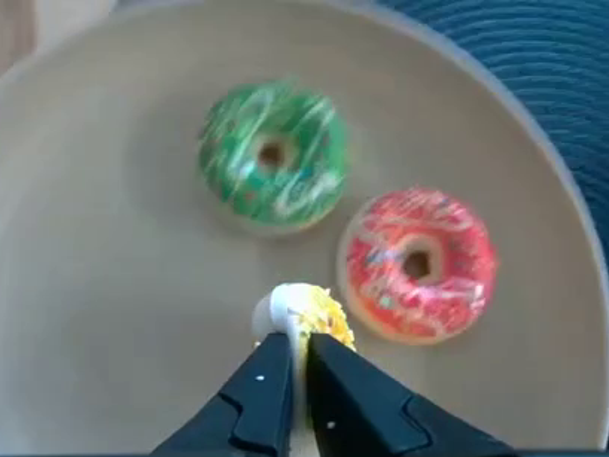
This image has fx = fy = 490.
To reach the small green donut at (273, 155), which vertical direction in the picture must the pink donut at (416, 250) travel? Up.
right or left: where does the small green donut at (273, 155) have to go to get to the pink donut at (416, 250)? Right.
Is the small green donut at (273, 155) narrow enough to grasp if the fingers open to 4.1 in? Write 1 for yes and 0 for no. 1
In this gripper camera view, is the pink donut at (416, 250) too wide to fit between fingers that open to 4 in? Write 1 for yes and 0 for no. 0
